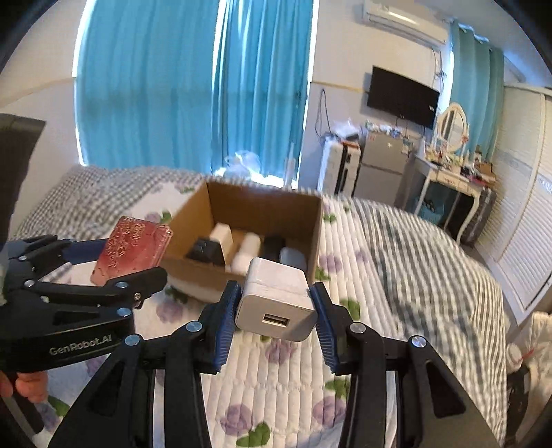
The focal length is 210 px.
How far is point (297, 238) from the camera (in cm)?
42.4
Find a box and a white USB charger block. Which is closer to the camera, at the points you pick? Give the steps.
Box: at (241, 203), depth ≈ 40.1 cm
White USB charger block: at (276, 297), depth ≈ 9.7 cm
Compare the depths: 9.7 < 40.1
Closer: white USB charger block
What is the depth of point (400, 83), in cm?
135.1
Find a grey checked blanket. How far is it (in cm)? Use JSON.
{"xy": [431, 262], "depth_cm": 35.9}
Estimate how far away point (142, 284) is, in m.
0.114
